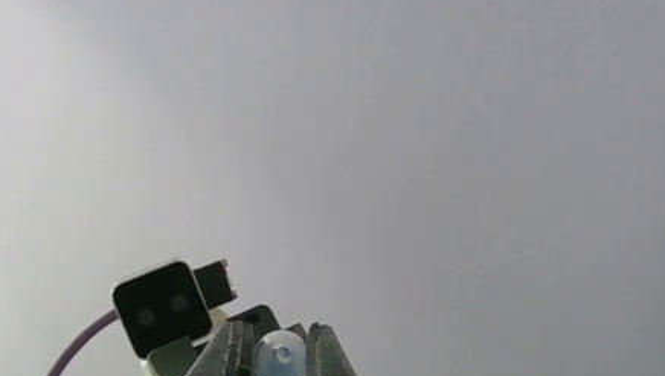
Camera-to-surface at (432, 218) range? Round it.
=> 67 cm
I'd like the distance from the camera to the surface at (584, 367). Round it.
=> 66 cm
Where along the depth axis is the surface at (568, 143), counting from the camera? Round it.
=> 64 cm
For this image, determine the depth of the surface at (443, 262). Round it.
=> 68 cm
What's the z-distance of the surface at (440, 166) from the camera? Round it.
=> 67 cm
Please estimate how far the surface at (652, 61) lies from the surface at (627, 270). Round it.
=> 20 cm
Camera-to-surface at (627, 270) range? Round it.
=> 65 cm
